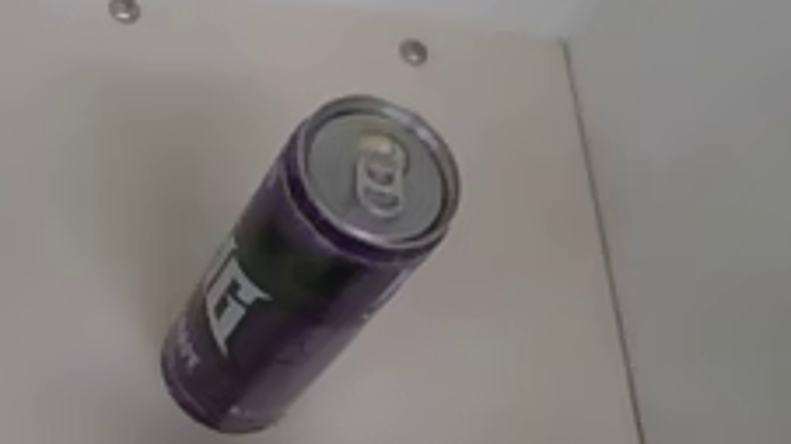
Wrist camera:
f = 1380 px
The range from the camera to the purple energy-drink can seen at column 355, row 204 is 41.8 cm.
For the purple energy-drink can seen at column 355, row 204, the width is 5.2 cm.
